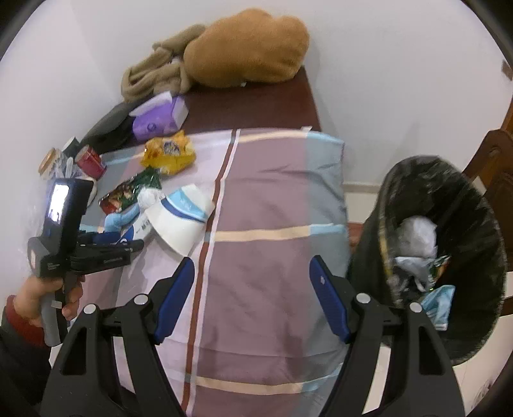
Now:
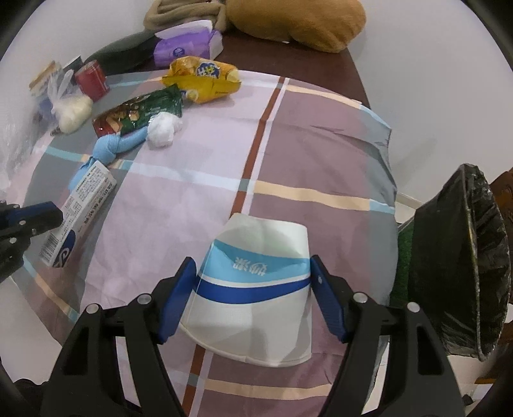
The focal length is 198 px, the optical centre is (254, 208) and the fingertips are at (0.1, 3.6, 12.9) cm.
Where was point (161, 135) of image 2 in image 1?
[150, 205]
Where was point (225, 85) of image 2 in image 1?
[185, 157]
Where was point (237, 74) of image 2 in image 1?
[193, 144]
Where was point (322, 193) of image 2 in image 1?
[266, 231]
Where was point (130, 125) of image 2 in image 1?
[127, 201]
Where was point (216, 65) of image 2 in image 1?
[175, 142]
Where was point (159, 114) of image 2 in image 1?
[145, 190]
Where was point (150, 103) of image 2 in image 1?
[137, 182]
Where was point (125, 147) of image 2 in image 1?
[126, 220]
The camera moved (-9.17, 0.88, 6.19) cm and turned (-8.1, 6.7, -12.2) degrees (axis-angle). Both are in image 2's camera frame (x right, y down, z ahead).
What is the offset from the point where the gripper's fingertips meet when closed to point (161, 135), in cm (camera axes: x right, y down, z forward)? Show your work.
Match in image 1: (150, 205)
Lens distortion: too large to triangulate
Depth by eye: about 20.9 cm
Right of the camera: about -11.2 cm
Down from the camera: about -8.8 cm
From the fingertips = (right, down, depth) - fingertips = (-11.2, -8.8, 20.9) - (0.1, 3.6, 12.9) = (-11.3, -12.4, 8.0) cm
Between the fingers? no
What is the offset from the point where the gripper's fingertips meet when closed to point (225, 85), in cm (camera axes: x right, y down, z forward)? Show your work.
Match in image 1: (185, 157)
Lens distortion: noticeable, but triangulation still works here
Corrected for the turn = (185, 157) rotated by (8.1, -6.7, 12.2) degrees = (170, 105)
Disparity in x = 170 - 225 = -55 px
Pixels from centre = 170 - 254 = -84 px
Depth = (focal length * move right - pixels from centre * move ahead) / disparity = (198 * (-9.17) - (-84) * 6.19) / (-55) = (-1815.66 - (-519.96)) / (-55) = -1295.7 / (-55) = 23.6 cm
Right of the camera: about -4.0 cm
Down from the camera: about -17.3 cm
From the fingertips = (right, down, depth) - fingertips = (-4.0, -17.3, 23.6) - (0.1, 3.6, 12.9) = (-4.1, -20.9, 10.7) cm
Between the fingers? no
